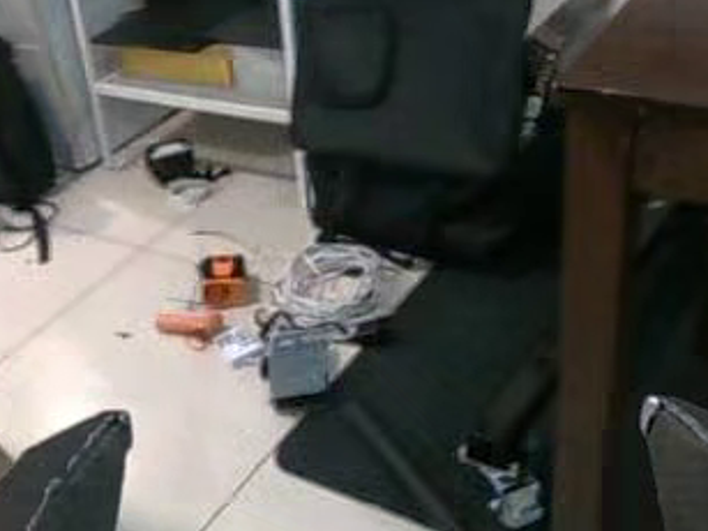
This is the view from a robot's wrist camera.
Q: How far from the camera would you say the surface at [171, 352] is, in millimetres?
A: Somewhere near 1410 millimetres.
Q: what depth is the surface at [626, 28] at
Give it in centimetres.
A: That's 60.7 centimetres.
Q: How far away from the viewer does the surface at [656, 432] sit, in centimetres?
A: Close to 10.1 centimetres.
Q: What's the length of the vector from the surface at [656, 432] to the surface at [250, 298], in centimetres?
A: Close to 140.2 centimetres.
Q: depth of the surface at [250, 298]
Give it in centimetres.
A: I'd estimate 148.9 centimetres.
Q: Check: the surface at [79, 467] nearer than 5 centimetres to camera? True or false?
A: false
